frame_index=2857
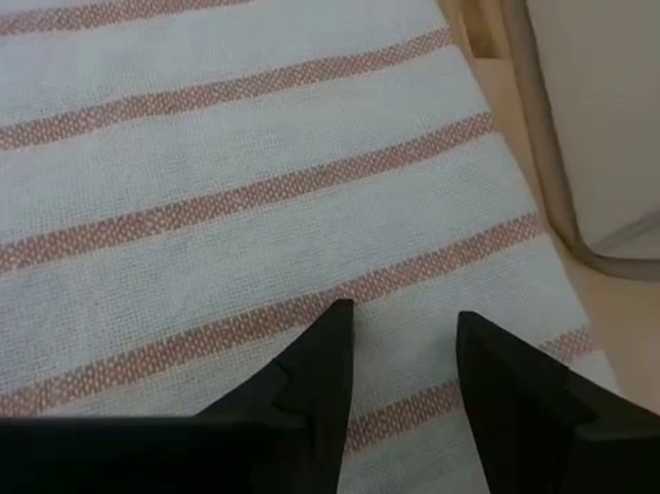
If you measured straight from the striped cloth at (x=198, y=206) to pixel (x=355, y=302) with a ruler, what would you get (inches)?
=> Approx. 1.8 in.
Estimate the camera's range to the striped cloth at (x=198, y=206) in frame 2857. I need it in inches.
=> Approx. 4.4 in.
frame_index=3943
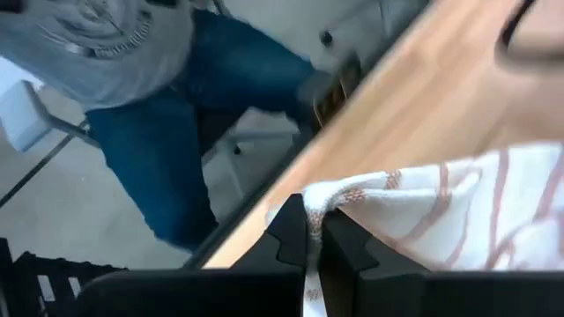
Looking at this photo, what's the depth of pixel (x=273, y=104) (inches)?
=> Approx. 31.6 in.
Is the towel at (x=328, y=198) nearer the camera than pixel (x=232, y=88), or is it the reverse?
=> The towel at (x=328, y=198).
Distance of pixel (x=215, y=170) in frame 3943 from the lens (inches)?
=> Approx. 54.2 in.
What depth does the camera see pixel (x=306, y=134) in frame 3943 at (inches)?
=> Approx. 12.8 in.
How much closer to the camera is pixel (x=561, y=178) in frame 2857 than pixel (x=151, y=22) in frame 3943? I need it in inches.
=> 20.5 in.
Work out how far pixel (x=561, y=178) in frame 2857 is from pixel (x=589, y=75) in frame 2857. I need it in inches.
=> Approx. 1.6 in.
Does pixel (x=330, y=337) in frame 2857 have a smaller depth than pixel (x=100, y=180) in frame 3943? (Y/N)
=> Y.
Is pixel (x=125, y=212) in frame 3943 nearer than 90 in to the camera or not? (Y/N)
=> Y.
